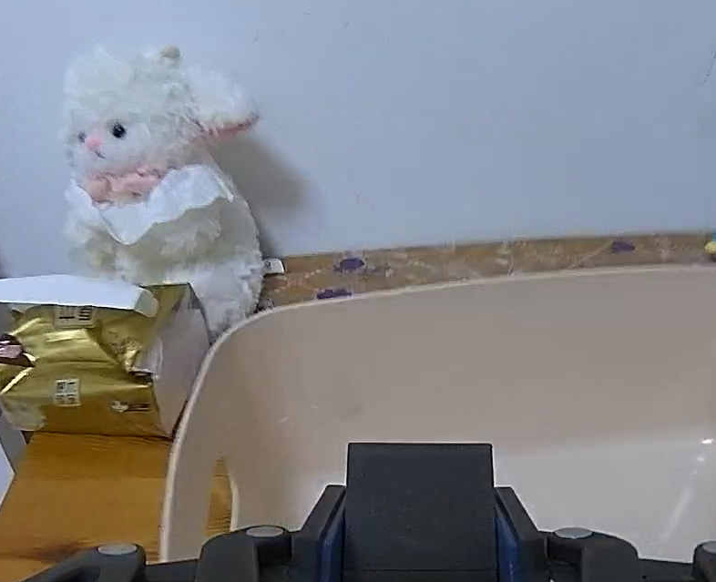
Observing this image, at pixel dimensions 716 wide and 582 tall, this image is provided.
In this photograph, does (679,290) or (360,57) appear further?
(360,57)

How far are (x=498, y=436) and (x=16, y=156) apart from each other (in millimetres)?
490

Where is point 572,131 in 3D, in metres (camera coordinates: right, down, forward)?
(0.186, -0.143, 0.568)

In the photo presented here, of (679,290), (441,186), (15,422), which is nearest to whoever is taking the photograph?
(679,290)

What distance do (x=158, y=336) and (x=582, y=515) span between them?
0.915 ft

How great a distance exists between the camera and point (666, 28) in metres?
0.518

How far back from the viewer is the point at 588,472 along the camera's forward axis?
14.05 inches

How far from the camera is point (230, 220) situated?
50.8 centimetres

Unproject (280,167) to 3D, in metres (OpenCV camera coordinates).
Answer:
(-0.068, -0.108, 0.585)

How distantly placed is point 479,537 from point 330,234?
0.508m

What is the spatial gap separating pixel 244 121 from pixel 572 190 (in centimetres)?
30.3

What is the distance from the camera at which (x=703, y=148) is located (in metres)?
0.572

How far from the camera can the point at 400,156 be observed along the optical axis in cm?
58.2

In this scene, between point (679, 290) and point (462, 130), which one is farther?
point (462, 130)

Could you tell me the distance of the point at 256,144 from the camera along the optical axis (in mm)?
574

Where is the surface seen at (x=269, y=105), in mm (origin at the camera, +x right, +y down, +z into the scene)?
(-76, -156, 557)

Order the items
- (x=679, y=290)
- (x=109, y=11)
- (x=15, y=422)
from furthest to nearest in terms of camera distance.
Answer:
(x=109, y=11), (x=15, y=422), (x=679, y=290)

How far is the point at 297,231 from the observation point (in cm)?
61.6

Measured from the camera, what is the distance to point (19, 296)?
40.6 cm

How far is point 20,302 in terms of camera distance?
0.403 metres

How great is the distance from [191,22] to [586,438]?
0.433 m

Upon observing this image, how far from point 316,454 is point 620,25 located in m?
0.429

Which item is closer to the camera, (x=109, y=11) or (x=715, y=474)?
(x=715, y=474)
